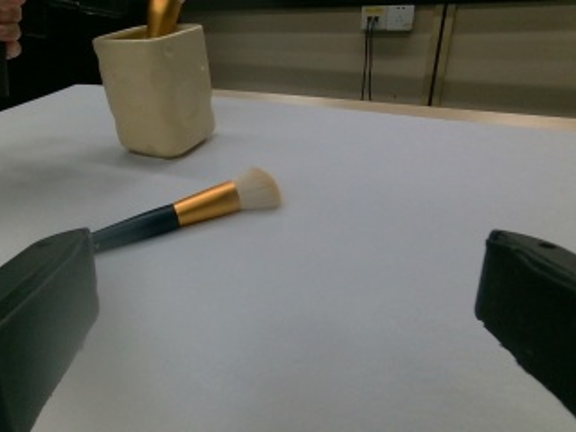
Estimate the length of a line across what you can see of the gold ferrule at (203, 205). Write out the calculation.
Physical size ≈ 4.6 cm
Edges: (176, 215), (238, 194)
Apparent size = √((238 - 176)² + (215 - 194)²) = 65 px
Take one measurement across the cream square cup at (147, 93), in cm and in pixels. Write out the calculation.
Physical size ≈ 9.8 cm
Edges: (108, 103), (209, 78)
Apparent size = √((209 - 108)² + (103 - 78)²) = 104 px
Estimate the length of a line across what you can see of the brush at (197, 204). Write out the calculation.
Physical size ≈ 12.4 cm
Edges: (102, 229), (276, 184)
Apparent size = √((276 - 102)² + (229 - 184)²) = 180 px
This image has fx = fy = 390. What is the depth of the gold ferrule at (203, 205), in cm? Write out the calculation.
Depth = focal length · physical size / apparent size = 390 · 4.6 / 65 = 27.6 cm
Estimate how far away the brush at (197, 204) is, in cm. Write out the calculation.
Depth = focal length · physical size / apparent size = 390 · 12.4 / 180 = 26.9 cm
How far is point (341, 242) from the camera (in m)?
0.249
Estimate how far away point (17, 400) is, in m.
0.061
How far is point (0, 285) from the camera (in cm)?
6.4
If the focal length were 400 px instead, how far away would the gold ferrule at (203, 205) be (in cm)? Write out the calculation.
Depth = focal length · physical size / apparent size = 400 · 4.6 / 65 = 28.3 cm
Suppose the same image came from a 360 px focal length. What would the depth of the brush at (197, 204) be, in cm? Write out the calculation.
Depth = focal length · physical size / apparent size = 360 · 12.4 / 180 = 24.8 cm
